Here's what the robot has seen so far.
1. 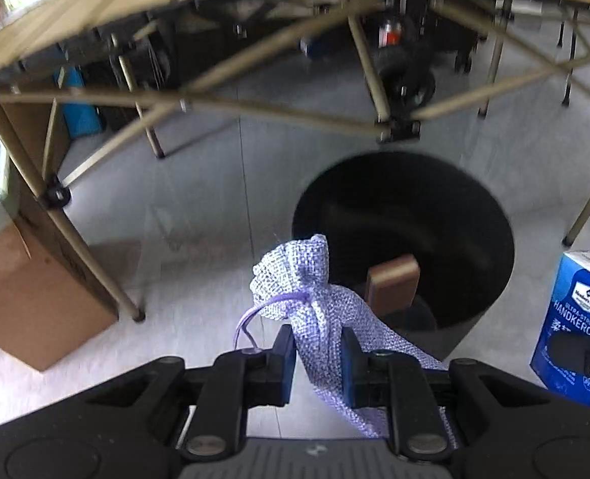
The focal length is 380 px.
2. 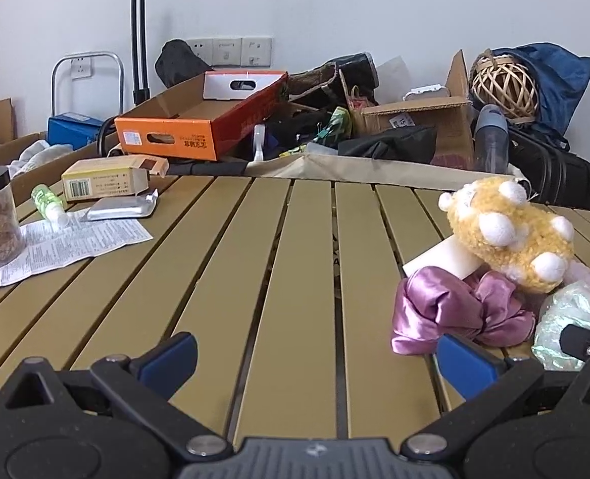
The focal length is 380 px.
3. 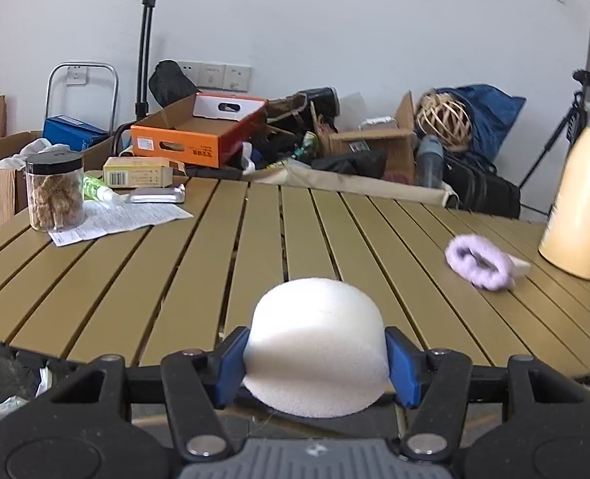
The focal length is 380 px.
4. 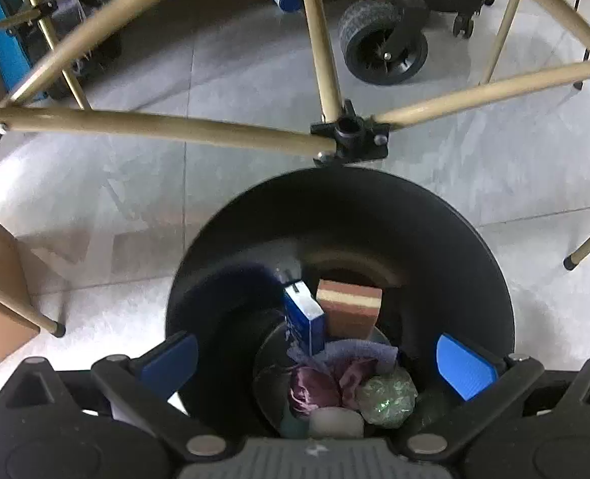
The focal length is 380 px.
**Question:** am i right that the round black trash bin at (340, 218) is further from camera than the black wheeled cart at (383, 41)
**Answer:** no

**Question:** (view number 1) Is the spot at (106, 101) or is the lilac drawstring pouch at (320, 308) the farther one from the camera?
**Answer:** It would be the spot at (106, 101).

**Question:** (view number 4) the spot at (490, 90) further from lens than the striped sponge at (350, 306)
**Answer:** no

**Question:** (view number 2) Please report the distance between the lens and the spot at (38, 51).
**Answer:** Somewhere near 97.2 centimetres.

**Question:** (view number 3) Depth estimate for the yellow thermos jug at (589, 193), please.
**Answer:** About 47.6 centimetres.

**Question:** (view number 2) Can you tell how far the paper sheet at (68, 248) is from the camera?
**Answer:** Depth: 34.8 centimetres.

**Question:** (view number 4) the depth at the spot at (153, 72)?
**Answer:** 77.4 centimetres, roughly.

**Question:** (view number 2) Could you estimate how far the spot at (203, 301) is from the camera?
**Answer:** Approximately 28.8 centimetres.

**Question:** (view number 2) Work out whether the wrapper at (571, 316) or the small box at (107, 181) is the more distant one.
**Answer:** The small box, it's more distant.

